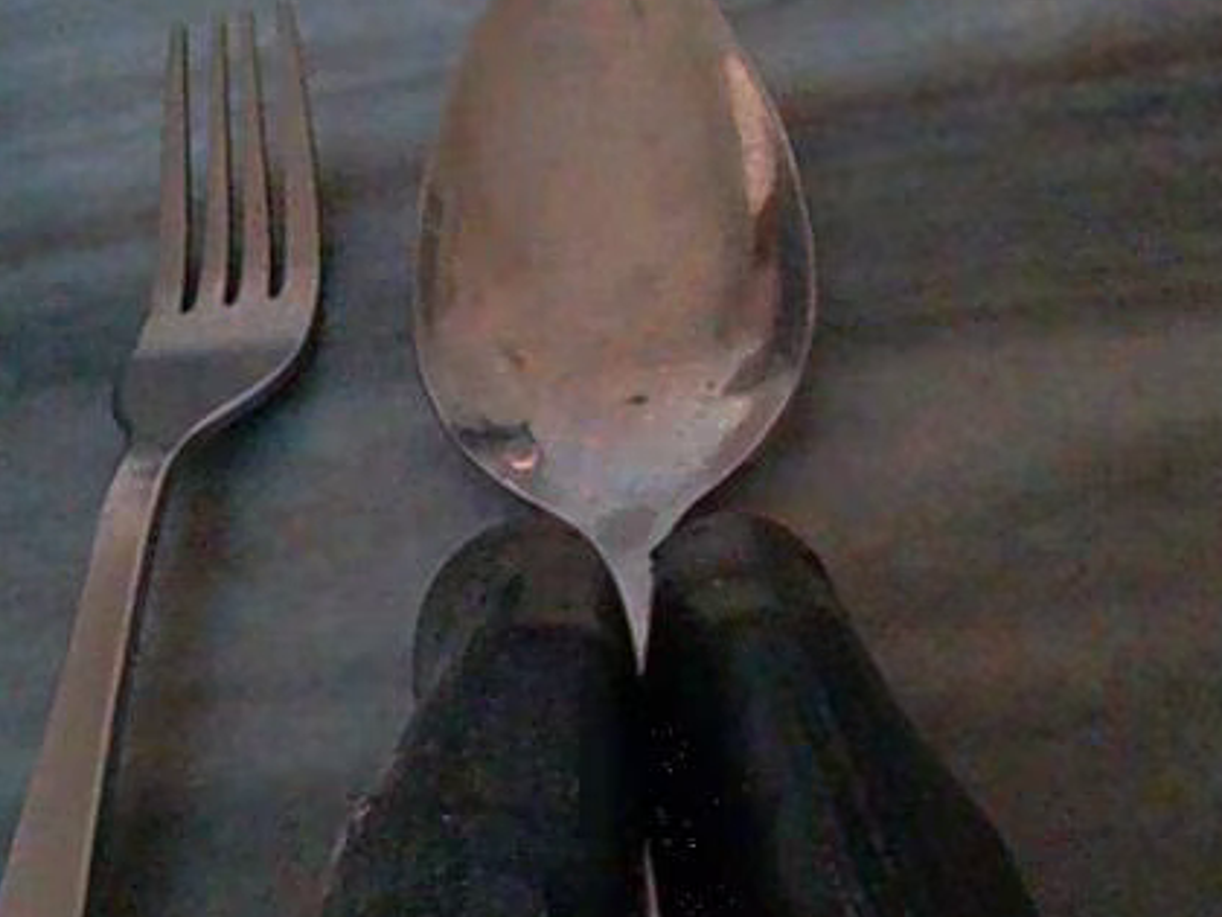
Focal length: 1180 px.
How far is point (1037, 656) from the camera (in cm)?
10.3
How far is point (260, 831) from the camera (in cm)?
10.2
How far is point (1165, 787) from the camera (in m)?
0.095
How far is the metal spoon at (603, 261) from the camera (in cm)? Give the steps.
Physical size ≈ 5.4 cm
Edges: (483, 468), (734, 38)
Size in the image = sqrt((734 - 483)^2 + (468 - 38)^2) = 498 px
Distance from the camera = focal length * physical size / size in the image = 1180 * 5.4 / 498 = 12.8 cm
